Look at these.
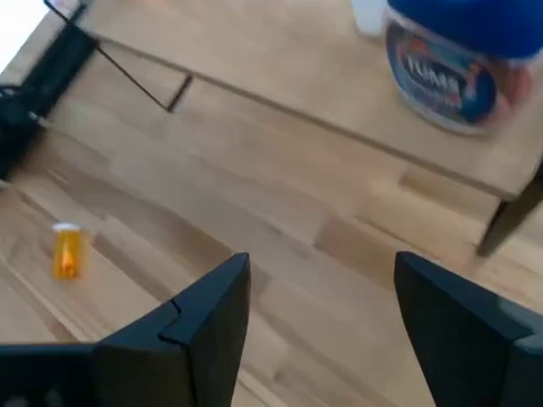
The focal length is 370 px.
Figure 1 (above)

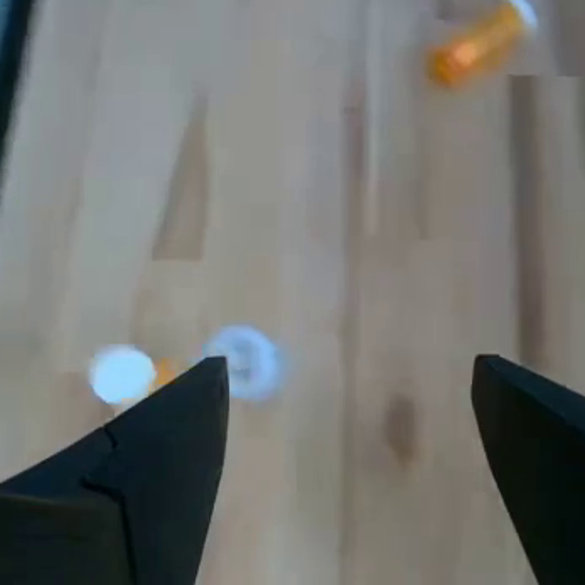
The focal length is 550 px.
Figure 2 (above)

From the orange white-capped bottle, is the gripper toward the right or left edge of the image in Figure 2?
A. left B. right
A.
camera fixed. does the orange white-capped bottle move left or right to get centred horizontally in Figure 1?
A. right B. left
A.
